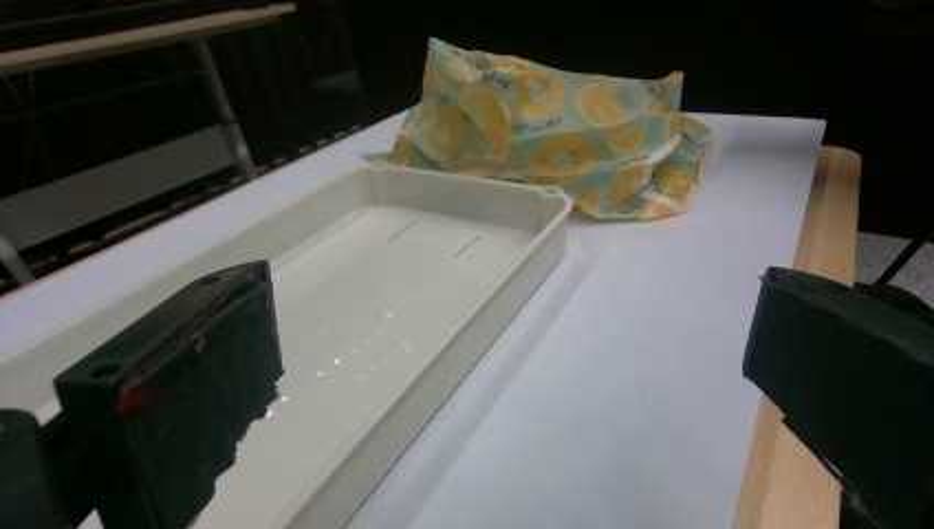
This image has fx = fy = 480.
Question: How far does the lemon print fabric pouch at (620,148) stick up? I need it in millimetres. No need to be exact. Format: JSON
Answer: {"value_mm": 115}

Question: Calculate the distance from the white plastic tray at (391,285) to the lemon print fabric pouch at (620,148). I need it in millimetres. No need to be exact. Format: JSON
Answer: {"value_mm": 193}

